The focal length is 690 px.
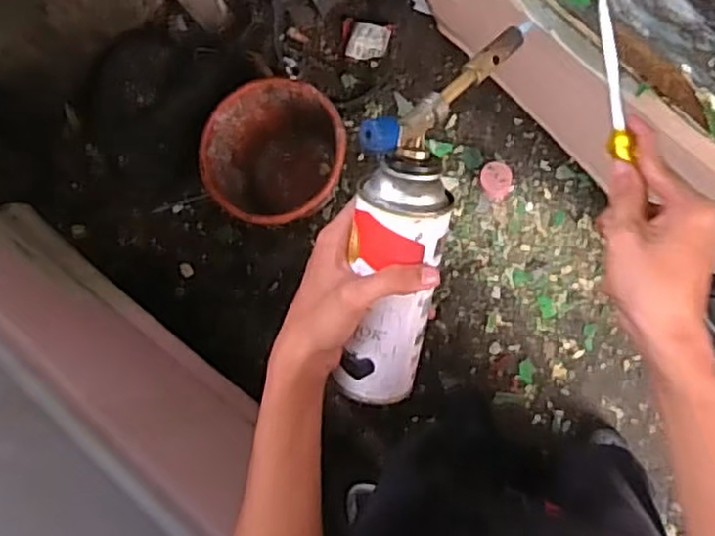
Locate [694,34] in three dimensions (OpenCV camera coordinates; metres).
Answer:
(0.236, -0.163, 0.484)

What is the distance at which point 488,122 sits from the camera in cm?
142.2

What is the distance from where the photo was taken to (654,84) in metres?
0.594

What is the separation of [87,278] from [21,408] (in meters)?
0.392

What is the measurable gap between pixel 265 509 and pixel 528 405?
98.8cm

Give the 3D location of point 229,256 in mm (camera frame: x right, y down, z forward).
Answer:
(-268, -24, 1450)

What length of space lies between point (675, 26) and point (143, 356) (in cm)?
71.0

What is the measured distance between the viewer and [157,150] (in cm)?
144.4

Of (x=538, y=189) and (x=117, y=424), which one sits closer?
(x=117, y=424)

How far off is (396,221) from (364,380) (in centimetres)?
12.8

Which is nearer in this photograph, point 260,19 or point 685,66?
point 685,66

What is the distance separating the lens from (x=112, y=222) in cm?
148.5

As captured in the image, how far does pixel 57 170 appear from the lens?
1497 millimetres

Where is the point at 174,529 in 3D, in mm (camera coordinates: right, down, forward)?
(-177, 253, 670)

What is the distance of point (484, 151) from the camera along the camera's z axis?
143.3 cm

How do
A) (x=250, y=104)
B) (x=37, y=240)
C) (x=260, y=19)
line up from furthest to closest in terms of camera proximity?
(x=260, y=19)
(x=250, y=104)
(x=37, y=240)

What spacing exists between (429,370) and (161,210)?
660mm

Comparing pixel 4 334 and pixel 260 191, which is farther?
pixel 260 191

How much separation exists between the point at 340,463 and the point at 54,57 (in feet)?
3.209

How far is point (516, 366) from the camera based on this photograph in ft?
4.503

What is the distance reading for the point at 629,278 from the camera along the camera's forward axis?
43.4 cm

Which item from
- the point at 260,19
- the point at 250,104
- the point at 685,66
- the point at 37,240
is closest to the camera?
the point at 685,66

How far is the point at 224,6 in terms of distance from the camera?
1457 mm
